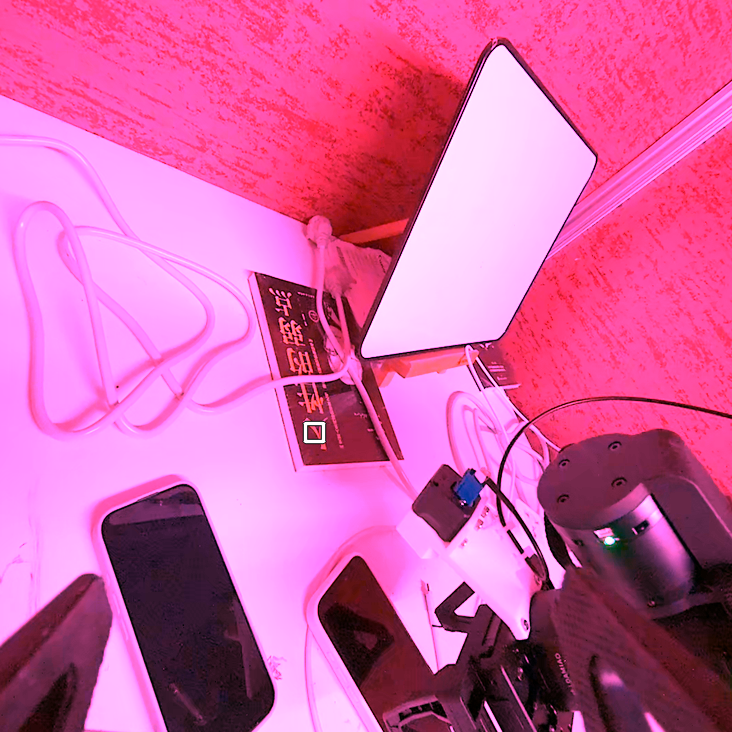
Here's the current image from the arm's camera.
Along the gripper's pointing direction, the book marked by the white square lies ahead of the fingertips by 11.3 inches.
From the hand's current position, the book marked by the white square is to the left.
